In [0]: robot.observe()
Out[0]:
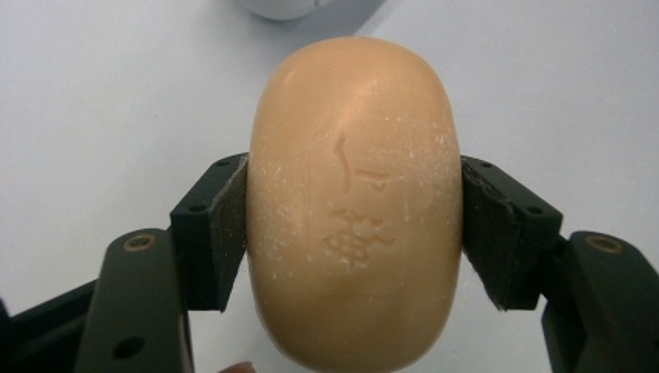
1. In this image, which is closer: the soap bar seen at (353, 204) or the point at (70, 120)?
soap bar seen at (353, 204)
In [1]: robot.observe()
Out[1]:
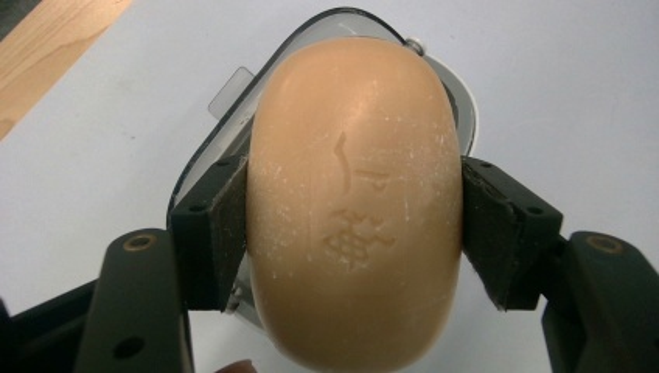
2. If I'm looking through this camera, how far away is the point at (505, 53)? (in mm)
187
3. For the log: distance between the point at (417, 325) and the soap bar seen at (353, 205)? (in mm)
35
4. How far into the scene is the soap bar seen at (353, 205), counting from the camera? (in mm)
78
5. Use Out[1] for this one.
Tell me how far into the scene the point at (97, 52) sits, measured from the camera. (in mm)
188
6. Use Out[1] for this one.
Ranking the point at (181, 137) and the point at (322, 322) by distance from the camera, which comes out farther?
point at (181, 137)
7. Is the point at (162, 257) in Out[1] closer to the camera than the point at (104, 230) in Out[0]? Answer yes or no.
yes
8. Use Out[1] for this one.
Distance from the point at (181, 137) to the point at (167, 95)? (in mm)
25
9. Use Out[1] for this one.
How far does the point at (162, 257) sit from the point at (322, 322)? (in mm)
39
